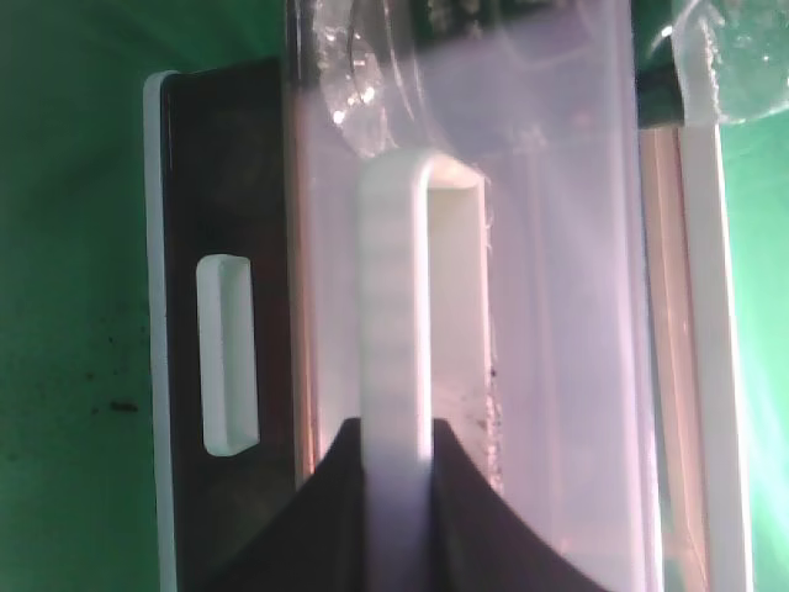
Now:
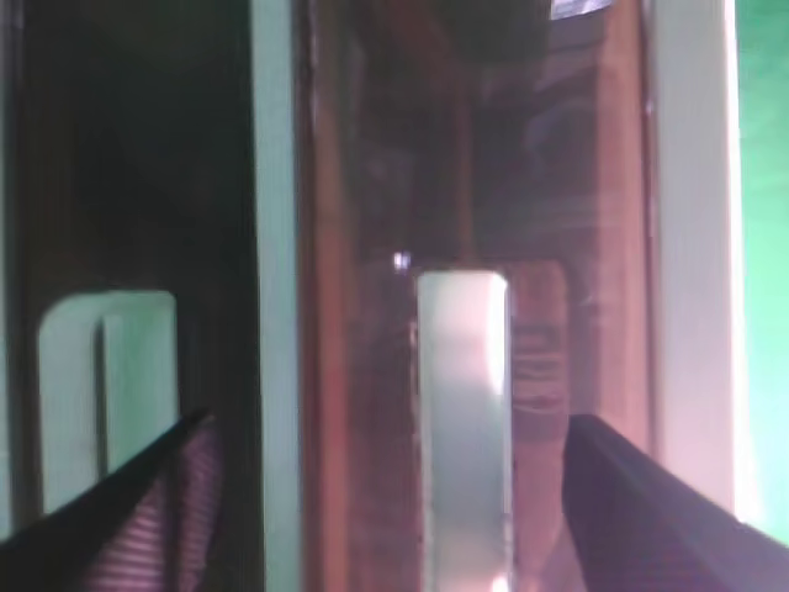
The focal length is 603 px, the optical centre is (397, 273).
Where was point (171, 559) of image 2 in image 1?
on the gripper
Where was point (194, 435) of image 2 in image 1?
on the gripper
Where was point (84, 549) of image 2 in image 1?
on the gripper
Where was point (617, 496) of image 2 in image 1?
on the gripper
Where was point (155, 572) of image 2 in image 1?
on the gripper
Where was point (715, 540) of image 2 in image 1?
on the gripper
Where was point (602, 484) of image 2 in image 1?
on the gripper
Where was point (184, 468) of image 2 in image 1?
on the gripper
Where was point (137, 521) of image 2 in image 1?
on the gripper
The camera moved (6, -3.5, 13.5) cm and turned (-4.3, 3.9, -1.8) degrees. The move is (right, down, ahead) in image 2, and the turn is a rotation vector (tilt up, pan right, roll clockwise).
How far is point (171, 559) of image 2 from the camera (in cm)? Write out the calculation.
Same point in image 1: it moves with the camera, so can't triangulate
Estimated depth ~ 9.0 cm
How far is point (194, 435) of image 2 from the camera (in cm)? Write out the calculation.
Same point in image 1: it moves with the camera, so can't triangulate
Estimated depth ~ 10.0 cm
